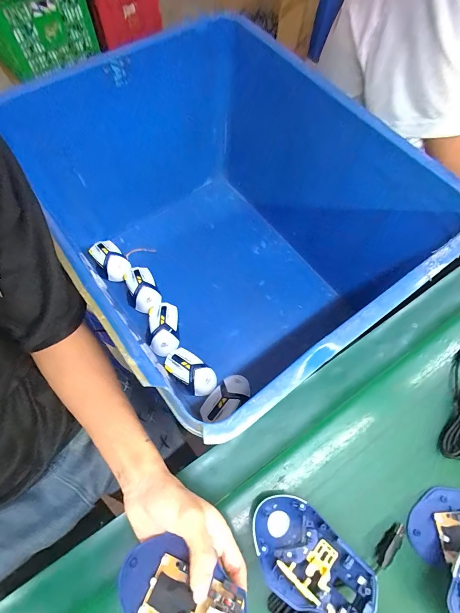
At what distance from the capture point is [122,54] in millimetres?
517

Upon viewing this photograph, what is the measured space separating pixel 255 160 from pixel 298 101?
7.67 inches

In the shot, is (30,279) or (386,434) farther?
(386,434)

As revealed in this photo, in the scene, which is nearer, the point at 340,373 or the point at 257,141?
the point at 340,373

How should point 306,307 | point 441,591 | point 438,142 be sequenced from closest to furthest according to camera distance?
point 441,591 → point 438,142 → point 306,307

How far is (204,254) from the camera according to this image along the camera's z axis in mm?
790

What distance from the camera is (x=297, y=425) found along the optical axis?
355 mm

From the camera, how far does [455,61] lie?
0.432 meters

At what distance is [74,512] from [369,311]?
0.460 metres

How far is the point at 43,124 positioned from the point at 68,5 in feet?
4.641

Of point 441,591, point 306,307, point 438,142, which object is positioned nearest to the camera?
point 441,591

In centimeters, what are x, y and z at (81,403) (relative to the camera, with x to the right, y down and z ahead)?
(-16.7, 11.1, 32.5)

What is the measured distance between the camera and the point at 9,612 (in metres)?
0.260

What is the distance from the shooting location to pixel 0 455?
1.081 ft

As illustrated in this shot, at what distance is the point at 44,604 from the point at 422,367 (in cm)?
49.3

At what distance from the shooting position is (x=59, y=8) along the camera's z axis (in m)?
1.478

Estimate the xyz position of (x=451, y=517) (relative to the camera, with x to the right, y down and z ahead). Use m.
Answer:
(0.235, 0.225, 0.298)

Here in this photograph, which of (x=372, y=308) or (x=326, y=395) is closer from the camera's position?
(x=372, y=308)

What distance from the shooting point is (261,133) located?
0.698 meters

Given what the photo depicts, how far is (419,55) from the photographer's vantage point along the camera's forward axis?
1.463ft

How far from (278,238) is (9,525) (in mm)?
746

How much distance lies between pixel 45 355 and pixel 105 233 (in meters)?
0.493

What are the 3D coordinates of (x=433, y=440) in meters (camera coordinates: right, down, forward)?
(0.243, 0.162, 0.345)
